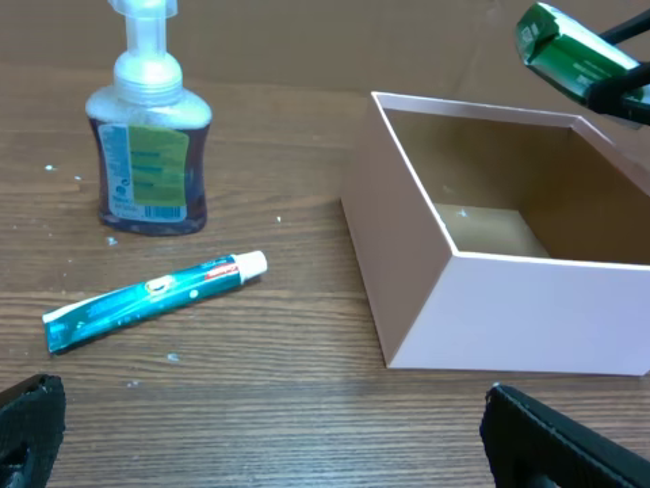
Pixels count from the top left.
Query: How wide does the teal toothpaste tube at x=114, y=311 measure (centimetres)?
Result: 2.2 cm
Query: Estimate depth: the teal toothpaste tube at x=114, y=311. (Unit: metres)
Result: 0.270 m
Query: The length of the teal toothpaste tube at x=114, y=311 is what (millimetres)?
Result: 146 mm
